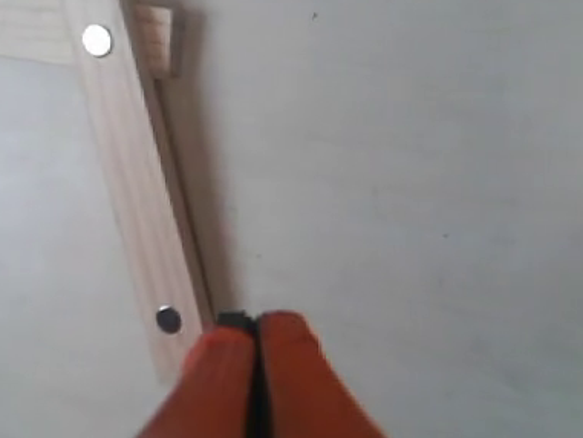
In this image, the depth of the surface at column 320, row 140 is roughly 18.4 cm.
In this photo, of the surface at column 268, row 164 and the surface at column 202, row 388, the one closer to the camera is the surface at column 202, row 388.
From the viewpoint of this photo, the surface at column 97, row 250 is 21.0 cm away.
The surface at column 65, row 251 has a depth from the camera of 21.3 cm.
